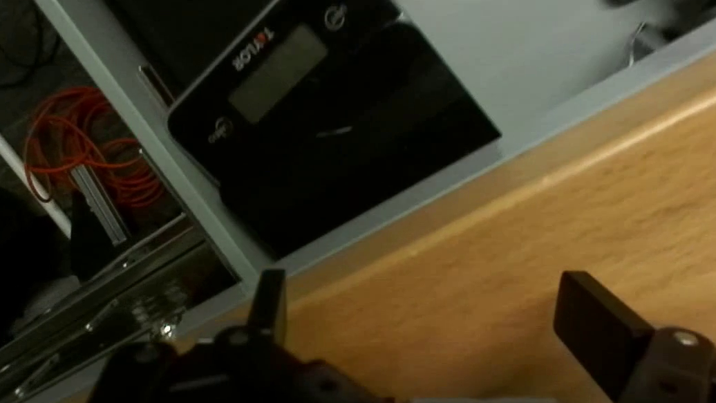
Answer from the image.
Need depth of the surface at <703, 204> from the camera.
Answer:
The surface at <703, 204> lies at roughly 0.174 meters from the camera.
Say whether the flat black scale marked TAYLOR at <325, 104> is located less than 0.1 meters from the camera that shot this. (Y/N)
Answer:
N.
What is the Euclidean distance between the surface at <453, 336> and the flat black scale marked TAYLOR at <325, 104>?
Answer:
The flat black scale marked TAYLOR at <325, 104> lies at a distance from the surface at <453, 336> of about 0.152 meters.
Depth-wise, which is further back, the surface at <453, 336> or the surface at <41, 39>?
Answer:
From the camera's viewpoint, the farther of the surface at <453, 336> and the surface at <41, 39> is the surface at <41, 39>.
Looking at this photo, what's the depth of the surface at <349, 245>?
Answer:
The distance between the lens and the surface at <349, 245> is 0.231 meters.
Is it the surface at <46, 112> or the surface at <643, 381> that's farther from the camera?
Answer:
Of the surface at <46, 112> and the surface at <643, 381>, the more remote from the camera is the surface at <46, 112>.
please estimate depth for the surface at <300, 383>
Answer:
The distance between the lens and the surface at <300, 383> is 0.090 meters.
